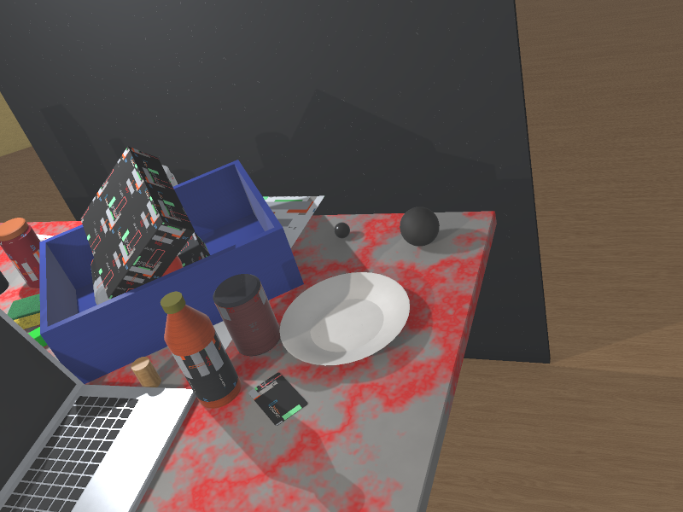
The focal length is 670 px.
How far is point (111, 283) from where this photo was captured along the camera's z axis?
105.3 cm

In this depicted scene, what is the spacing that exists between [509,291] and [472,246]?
0.690 m

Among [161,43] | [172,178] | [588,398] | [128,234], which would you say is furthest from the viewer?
[588,398]

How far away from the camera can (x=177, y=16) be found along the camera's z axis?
154.1 centimetres

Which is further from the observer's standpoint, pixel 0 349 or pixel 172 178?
pixel 172 178

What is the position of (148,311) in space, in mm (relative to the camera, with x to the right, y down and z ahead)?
(-304, 88, 1057)

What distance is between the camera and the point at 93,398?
1.026 meters

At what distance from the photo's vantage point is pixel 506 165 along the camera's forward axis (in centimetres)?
151.9

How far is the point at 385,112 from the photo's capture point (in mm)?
1529

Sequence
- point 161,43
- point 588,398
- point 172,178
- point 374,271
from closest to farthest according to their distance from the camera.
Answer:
point 374,271 < point 172,178 < point 161,43 < point 588,398

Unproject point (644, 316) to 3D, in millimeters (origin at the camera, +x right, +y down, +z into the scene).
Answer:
(869, 173, 1924)

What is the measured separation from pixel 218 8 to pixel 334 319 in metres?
0.833

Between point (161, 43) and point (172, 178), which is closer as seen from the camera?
point (172, 178)

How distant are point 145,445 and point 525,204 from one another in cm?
102.5

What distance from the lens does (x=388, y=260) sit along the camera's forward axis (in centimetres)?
113.5

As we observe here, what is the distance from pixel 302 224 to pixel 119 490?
0.596 m

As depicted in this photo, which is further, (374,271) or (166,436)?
(374,271)

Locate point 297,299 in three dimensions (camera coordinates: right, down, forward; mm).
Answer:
(-71, 69, 1078)

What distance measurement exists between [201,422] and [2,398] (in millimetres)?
284

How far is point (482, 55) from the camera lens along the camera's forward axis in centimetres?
137.4

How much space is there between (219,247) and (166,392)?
0.372m

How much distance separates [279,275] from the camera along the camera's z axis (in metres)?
1.115

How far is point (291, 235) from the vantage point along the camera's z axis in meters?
1.273
